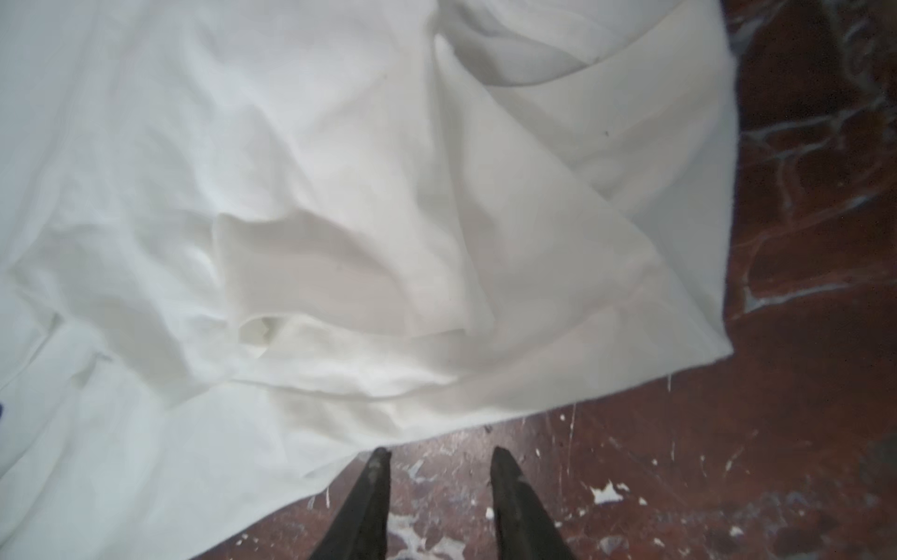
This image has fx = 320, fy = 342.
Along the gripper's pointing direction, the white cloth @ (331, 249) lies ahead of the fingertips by 51 mm.
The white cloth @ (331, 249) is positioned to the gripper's left.
